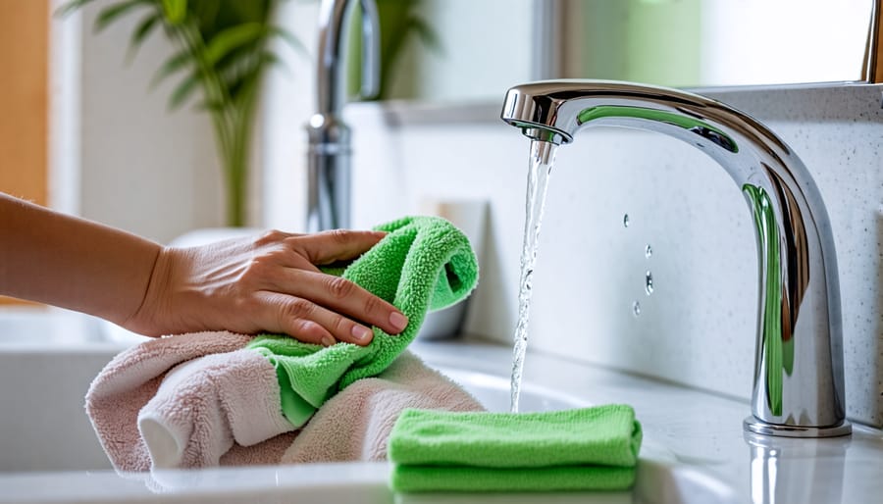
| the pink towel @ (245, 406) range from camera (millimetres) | 984 |
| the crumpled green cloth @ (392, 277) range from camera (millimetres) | 1112 |
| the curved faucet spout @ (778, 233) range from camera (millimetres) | 1012 |
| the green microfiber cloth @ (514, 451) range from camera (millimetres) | 891 |
